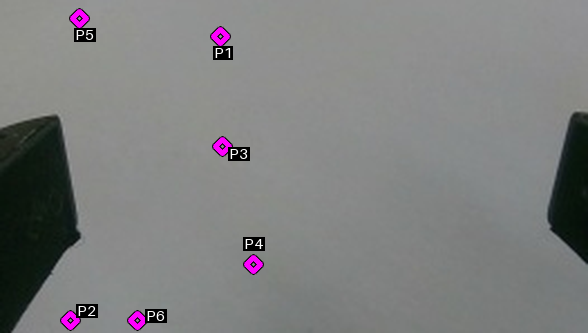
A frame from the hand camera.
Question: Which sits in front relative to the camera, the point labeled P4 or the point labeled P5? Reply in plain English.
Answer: It looks like the point labeled P4 is nearer.

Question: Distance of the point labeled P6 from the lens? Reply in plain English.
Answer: The depth is 17.2 cm.

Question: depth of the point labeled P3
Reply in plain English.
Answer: I'd estimate 22.6 cm.

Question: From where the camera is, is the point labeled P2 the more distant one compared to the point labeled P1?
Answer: No

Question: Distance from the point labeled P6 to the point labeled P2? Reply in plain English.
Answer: About 2.4 cm, straight-line.

